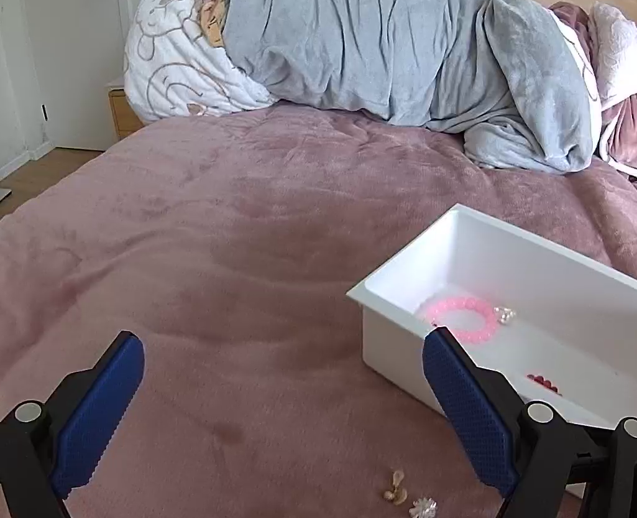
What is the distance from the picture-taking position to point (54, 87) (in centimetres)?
168.6

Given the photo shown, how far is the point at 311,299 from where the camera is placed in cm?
41.4

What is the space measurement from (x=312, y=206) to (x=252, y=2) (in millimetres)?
496

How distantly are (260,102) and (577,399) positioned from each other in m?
0.84

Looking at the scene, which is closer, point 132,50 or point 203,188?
point 203,188

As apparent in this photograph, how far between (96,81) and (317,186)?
174.9 centimetres

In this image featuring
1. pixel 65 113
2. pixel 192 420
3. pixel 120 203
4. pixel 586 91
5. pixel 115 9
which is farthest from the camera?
pixel 65 113

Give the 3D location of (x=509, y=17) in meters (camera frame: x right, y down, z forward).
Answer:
(0.397, -0.465, 0.579)

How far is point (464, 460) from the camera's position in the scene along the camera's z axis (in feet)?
0.87

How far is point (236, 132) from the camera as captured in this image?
0.73 m

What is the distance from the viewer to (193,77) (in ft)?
2.37

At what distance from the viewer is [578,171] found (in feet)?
2.02

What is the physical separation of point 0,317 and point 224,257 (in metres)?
0.28

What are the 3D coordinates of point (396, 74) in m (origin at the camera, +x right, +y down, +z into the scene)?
(0.174, -0.388, 0.737)

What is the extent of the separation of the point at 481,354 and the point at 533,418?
1.019 ft

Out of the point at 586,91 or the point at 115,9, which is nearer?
the point at 586,91

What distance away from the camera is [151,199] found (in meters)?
0.51

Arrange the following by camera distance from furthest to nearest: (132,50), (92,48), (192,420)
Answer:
(92,48)
(132,50)
(192,420)

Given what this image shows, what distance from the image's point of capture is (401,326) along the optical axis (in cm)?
27.0

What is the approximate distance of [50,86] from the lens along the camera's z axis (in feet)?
5.52

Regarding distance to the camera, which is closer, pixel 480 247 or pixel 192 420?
pixel 192 420

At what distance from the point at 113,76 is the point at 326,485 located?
1996 mm

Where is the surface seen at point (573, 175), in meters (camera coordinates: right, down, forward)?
(0.505, -0.150, 0.616)
